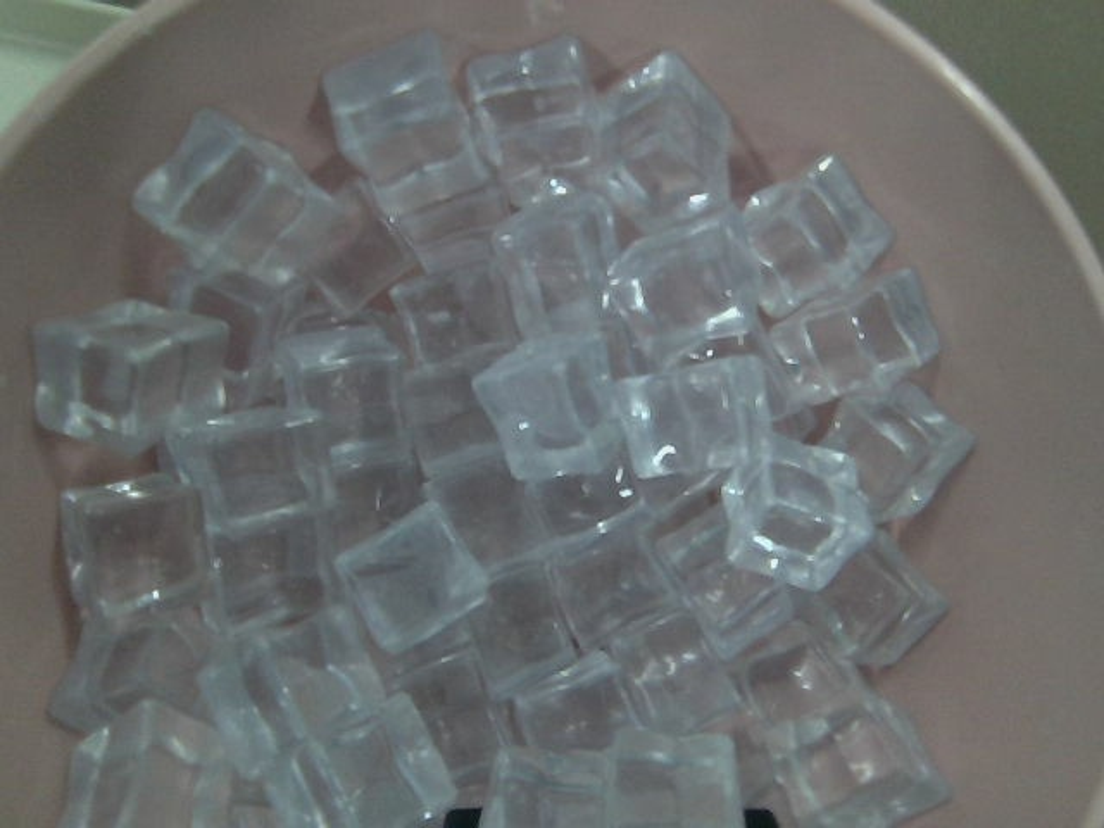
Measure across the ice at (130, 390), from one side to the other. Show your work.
True size ≈ 2.8 cm
Edge pixels: (130, 301), (130, 454)
Apparent size = 454 - 301 = 153 px
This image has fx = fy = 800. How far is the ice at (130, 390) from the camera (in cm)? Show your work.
Depth = focal length · true size / apparent size = 800 · 2.8 / 153 = 14.6 cm
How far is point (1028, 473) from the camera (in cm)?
15.3
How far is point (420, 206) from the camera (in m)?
0.16
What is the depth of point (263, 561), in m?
0.15
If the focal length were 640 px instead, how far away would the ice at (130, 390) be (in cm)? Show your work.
Depth = focal length · true size / apparent size = 640 · 2.8 / 153 = 11.7 cm
